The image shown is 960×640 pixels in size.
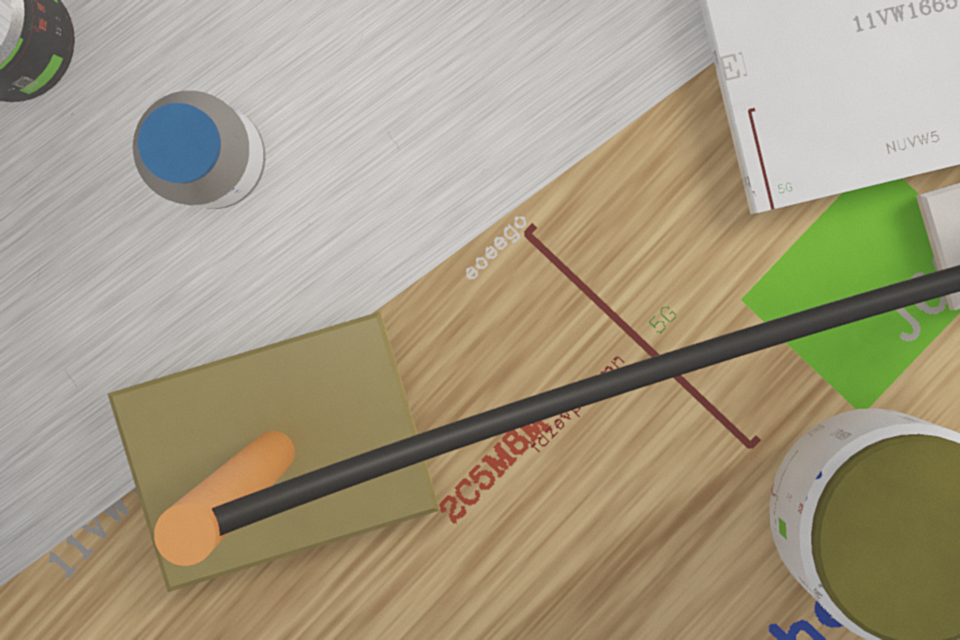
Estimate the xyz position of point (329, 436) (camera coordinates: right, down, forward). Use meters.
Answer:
(-0.064, 0.049, 1.113)

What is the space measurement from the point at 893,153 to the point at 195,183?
0.979ft

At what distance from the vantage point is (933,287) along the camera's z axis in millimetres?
890

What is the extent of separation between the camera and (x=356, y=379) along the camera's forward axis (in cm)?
111.3

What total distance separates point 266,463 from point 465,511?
0.17m

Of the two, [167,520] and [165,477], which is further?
[165,477]

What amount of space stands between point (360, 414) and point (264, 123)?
0.13 metres

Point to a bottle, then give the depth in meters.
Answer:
(198, 150), 0.992 meters

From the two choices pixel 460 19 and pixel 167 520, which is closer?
pixel 167 520

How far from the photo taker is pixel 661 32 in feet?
3.69

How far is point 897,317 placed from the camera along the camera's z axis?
1.13 meters

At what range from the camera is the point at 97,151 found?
112.6 cm

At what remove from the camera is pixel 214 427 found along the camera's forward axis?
3.653 ft

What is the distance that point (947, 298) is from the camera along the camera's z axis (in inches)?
44.22

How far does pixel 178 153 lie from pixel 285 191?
0.452ft

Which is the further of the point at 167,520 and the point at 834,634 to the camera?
the point at 834,634

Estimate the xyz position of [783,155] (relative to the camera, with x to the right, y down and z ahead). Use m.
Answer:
(0.127, -0.069, 1.107)

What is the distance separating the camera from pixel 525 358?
112.9 cm
